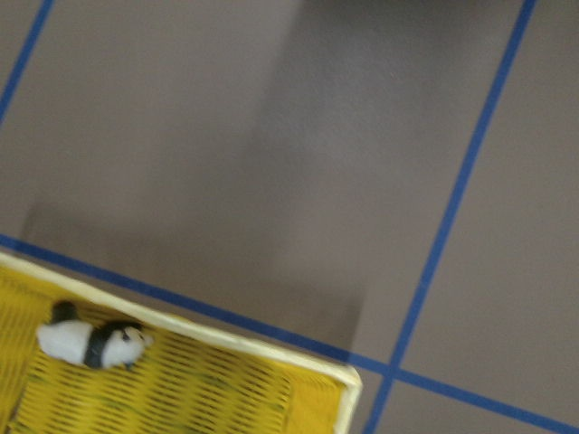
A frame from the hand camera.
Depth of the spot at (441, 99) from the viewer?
approximately 14.1 in

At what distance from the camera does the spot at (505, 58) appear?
approximately 14.2 in

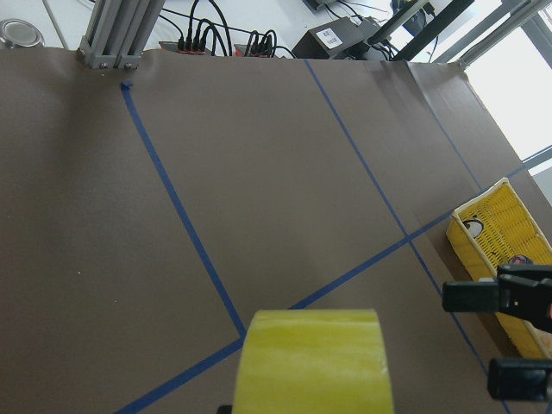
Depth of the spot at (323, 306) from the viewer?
approximately 21.1 in

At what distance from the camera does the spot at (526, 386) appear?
approximately 9.5 in

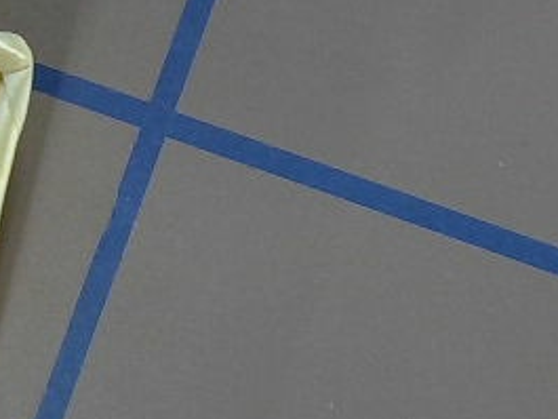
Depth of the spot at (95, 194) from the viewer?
approximately 14.1 in

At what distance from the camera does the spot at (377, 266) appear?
approximately 15.0 in

